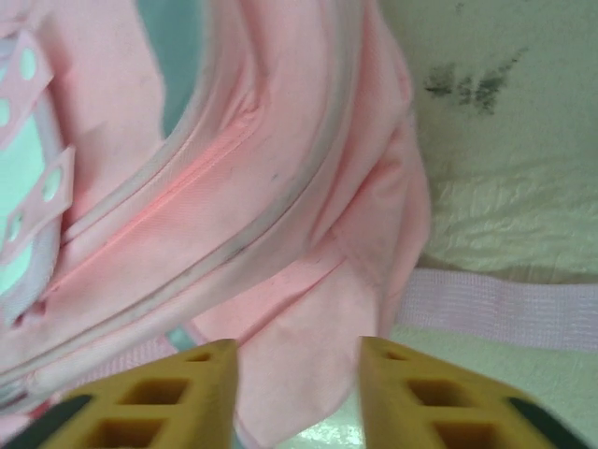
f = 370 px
how far is the surface at <404, 333> from the surface at <528, 24> in real life
[cm] Answer in JSON.
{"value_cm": 13.1}
What's the depth of the surface at <528, 24> in this frame, in cm? Answer in JSON.
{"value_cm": 13.3}
Give me the depth of the surface at <550, 339>. [cm] Answer in JSON.
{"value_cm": 13.5}
Determine whether the surface at <223, 113> is positioned farther from the camera than the surface at <404, 333>. Answer in JSON.
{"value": false}
distance the surface at <389, 346> and the surface at <223, 113>
[cm] Answer in JSON.
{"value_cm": 10.0}
i need the depth for the surface at <169, 390>
[cm] Answer in JSON.
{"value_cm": 7.3}
which is deeper the surface at <389, 346> or the surface at <518, 275>
Answer in JSON.
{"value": "surface at <518, 275>"}
